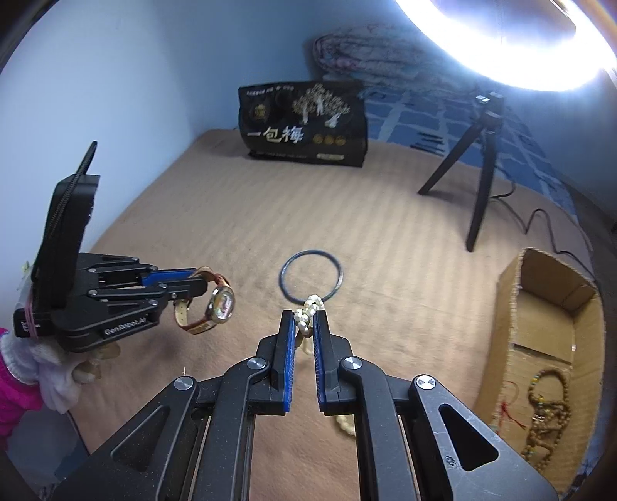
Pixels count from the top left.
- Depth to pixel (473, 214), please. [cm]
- 24.6 centimetres
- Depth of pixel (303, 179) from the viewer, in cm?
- 38.4 centimetres
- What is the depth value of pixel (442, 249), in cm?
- 26.2 centimetres
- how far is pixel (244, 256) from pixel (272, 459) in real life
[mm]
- 237 millimetres
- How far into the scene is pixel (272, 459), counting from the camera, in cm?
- 15.3 centimetres
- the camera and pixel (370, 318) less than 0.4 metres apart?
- yes
